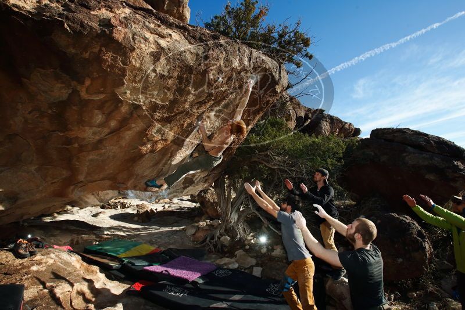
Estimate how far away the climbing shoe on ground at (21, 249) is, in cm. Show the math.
Edges: (21, 238), (21, 258)
Actual size ≈ 30.7 cm
Size in the image = 258 - 238 = 20 px
Focal length ≈ 270 px
Distance = focal length * actual size / size in the image = 270 * 30.7 / 20 = 414.4 cm
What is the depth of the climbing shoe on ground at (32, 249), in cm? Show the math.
Edges: (29, 241), (34, 255)
Actual size ≈ 23.9 cm
Size in the image = sqrt((34 - 29)^2 + (255 - 241)^2) = 15 px
Distance = focal length * actual size / size in the image = 270 * 23.9 / 15 = 430.2 cm
